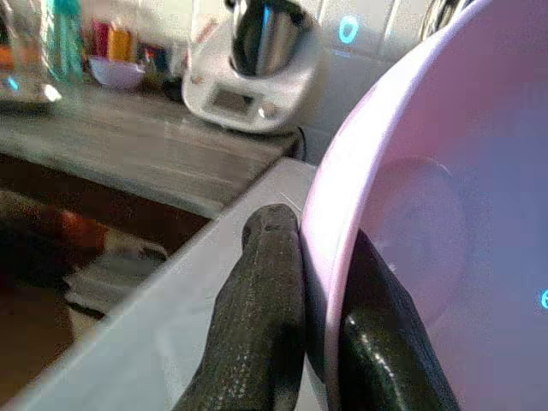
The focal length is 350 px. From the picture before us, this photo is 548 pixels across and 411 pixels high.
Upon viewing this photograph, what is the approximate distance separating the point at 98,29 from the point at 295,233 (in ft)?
3.657

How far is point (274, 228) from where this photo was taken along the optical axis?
3.06 inches

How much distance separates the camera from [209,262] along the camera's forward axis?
295 millimetres

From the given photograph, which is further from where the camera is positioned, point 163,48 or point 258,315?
point 163,48

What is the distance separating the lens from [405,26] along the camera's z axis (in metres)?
0.916

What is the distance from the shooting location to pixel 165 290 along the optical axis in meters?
0.248

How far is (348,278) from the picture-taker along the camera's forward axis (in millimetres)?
64

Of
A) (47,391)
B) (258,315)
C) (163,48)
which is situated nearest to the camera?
(258,315)

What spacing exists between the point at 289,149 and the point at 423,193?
650 mm

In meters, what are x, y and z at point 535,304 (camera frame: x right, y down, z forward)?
(0.108, 0.042, 0.141)

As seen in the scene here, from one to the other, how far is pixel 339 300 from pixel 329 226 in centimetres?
1.5

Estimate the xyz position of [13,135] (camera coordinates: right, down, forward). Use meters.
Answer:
(-0.345, -0.087, 0.458)

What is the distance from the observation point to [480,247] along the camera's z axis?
141 millimetres

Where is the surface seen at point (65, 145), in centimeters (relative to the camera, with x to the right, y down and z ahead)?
(-27.9, -7.6, 46.4)

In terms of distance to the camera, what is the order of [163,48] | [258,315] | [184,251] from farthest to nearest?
[163,48]
[184,251]
[258,315]

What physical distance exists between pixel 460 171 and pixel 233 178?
0.390m

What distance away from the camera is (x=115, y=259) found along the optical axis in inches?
38.82

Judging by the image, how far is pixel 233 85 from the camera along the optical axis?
80.6cm

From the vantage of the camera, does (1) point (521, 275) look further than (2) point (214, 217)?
No

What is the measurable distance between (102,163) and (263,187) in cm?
21.4

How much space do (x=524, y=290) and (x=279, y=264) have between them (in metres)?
0.130

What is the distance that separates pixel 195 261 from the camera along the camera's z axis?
0.957ft

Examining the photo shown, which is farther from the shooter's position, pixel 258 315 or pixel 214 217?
pixel 214 217
